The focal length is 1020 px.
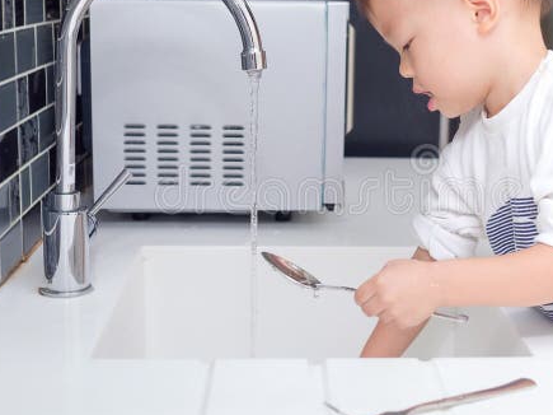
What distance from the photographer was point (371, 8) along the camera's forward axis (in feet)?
3.14

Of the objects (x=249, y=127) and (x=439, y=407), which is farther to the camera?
(x=249, y=127)

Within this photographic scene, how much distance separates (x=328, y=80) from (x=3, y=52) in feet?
1.32

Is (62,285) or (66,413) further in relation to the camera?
(62,285)

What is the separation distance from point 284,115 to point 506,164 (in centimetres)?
38

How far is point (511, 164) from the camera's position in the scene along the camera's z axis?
3.07ft

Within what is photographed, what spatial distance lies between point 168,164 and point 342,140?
217 millimetres

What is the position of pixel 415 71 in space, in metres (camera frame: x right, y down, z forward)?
(0.13, -0.13, 0.94)

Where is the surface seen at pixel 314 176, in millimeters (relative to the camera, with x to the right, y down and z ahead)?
(48, -39, 1274)

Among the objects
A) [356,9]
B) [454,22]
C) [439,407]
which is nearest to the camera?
[439,407]

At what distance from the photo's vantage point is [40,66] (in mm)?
1181

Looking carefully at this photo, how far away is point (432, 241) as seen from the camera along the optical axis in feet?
3.41

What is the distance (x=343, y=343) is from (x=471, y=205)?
0.33m

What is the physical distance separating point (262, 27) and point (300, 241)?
26 cm

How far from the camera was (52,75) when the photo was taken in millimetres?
1249

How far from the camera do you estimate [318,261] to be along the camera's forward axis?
123 centimetres

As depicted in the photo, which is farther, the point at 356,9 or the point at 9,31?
the point at 356,9

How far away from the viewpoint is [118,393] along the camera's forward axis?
2.52 ft

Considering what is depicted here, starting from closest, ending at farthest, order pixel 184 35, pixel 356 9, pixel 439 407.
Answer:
pixel 439 407
pixel 184 35
pixel 356 9

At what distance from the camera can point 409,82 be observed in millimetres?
1705

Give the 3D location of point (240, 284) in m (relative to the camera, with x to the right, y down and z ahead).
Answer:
(-0.04, 0.09, 1.22)

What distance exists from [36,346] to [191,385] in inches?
6.7

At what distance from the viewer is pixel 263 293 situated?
4.10 ft
